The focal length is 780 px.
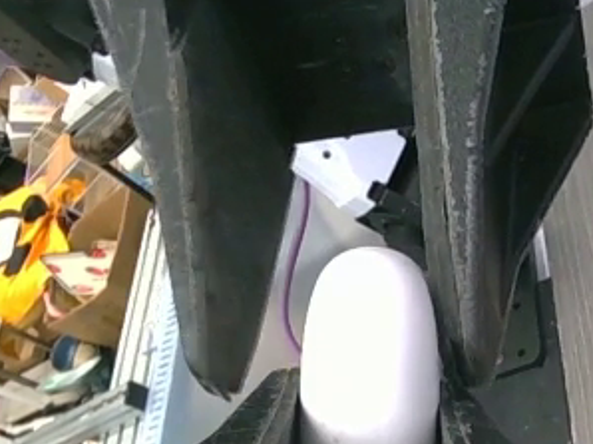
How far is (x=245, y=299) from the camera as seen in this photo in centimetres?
15.8

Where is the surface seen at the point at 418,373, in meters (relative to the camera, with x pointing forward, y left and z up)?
(0.119, -0.019, -0.024)

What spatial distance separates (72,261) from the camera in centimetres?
257.2

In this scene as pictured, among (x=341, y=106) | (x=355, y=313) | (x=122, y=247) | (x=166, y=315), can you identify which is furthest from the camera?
(x=122, y=247)

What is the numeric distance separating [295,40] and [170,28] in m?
0.042

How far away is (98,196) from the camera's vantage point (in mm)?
2739

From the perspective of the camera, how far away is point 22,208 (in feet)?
9.418

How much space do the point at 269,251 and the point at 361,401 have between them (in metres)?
0.061

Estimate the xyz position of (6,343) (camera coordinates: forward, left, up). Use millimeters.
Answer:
(2687, 962, -411)

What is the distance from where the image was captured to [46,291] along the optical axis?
8.350ft

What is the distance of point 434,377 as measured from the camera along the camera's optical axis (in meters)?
0.122

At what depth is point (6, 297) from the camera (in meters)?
2.598

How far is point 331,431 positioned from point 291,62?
0.099 metres

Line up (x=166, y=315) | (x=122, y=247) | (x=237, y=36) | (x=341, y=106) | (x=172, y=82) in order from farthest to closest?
(x=122, y=247) → (x=166, y=315) → (x=341, y=106) → (x=237, y=36) → (x=172, y=82)

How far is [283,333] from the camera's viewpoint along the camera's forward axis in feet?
2.493

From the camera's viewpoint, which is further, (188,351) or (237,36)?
(237,36)

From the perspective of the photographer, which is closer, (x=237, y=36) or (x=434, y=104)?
(x=434, y=104)

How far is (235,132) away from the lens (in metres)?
0.165

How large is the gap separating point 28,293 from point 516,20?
257.3 cm

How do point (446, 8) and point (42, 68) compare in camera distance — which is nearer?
point (446, 8)

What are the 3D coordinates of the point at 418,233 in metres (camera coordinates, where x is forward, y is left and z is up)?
(0.516, -0.082, -0.008)

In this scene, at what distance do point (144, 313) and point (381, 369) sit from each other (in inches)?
35.38
